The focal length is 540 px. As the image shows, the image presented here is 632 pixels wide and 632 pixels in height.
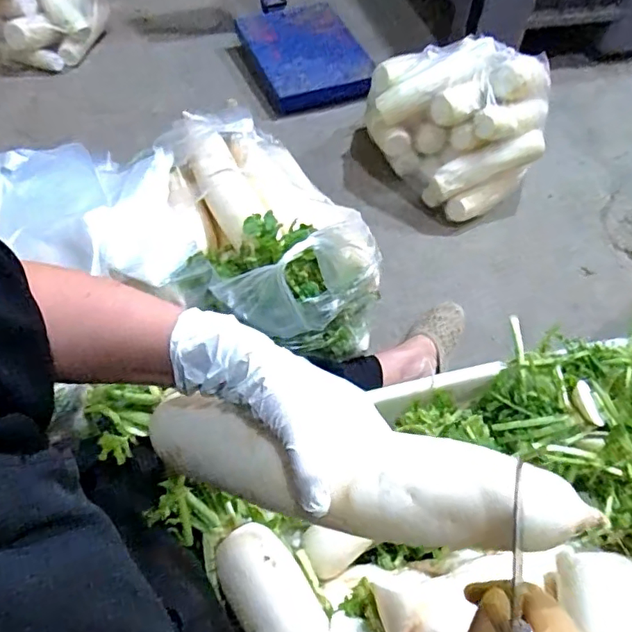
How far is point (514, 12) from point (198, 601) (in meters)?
1.650

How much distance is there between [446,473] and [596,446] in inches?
15.72

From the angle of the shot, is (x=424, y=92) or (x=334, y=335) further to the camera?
(x=424, y=92)

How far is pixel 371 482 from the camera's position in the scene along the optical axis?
1.051 feet

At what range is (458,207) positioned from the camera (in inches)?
46.75

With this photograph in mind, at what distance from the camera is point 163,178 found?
78.0 centimetres

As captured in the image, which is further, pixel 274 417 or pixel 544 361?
pixel 544 361

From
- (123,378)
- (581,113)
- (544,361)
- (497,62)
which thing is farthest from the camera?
(581,113)

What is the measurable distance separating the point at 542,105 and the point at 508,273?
14.33 inches

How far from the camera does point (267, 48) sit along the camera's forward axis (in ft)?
4.860

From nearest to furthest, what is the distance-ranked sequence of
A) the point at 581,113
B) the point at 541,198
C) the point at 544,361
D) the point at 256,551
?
1. the point at 256,551
2. the point at 544,361
3. the point at 541,198
4. the point at 581,113

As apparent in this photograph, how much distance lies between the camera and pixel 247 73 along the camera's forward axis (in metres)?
1.526

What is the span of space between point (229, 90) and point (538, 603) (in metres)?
1.505

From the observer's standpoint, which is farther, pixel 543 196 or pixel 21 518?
pixel 543 196

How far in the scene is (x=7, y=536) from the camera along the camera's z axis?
22.8cm

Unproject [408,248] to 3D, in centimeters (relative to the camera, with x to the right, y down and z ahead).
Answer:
(20.0, -14.6, 117.2)

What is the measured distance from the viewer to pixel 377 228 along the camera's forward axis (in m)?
1.173

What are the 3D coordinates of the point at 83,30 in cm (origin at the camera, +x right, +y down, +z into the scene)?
(-62.6, -76.8, 145.4)

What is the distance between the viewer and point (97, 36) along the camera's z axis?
64.28 inches

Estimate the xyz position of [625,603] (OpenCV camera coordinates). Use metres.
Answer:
(0.289, 0.268, 0.504)

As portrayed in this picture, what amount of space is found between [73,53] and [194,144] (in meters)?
0.961

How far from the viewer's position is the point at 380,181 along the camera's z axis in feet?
4.234

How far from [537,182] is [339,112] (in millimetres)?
537
